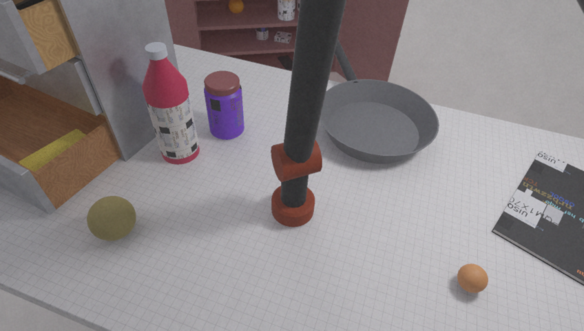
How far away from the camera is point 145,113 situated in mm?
683

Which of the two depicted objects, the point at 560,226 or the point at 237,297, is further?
the point at 560,226

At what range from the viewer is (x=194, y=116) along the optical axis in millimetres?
780

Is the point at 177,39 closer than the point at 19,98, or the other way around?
the point at 19,98

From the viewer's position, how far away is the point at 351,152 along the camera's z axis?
2.273ft

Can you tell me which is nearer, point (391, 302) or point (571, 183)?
point (391, 302)

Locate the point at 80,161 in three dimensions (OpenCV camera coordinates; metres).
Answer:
(-0.344, -0.006, 0.604)

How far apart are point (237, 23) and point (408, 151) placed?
142.0 centimetres

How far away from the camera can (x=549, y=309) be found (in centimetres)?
52.1

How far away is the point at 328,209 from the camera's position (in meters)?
0.627

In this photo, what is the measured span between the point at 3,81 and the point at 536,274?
1041 mm

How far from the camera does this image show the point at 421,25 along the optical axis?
2.614 meters

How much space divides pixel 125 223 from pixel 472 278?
49.5cm

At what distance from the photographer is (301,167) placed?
51.0 centimetres

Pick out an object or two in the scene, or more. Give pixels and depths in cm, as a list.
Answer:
- pan (376, 118): 79.4 cm
- jar (224, 105): 66.7 cm
- ball (472, 278): 51.0 cm

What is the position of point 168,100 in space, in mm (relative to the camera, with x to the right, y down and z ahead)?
(-193, -102, 582)

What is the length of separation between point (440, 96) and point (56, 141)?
1.877 meters

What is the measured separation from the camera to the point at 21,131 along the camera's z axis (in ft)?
2.345
